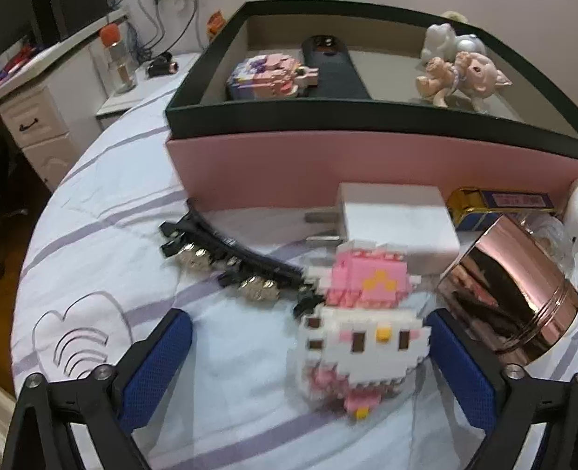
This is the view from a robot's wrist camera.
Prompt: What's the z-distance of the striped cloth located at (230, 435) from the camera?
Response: about 8.2 cm

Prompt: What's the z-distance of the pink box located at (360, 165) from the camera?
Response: about 11.6 cm

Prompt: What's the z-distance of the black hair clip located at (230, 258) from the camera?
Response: about 11.5 cm

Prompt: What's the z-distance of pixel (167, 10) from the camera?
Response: about 76.3 cm

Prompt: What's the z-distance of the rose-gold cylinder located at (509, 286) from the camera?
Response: about 7.8 cm

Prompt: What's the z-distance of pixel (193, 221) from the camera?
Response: about 12.5 cm

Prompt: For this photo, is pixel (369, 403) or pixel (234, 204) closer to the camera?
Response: pixel (369, 403)

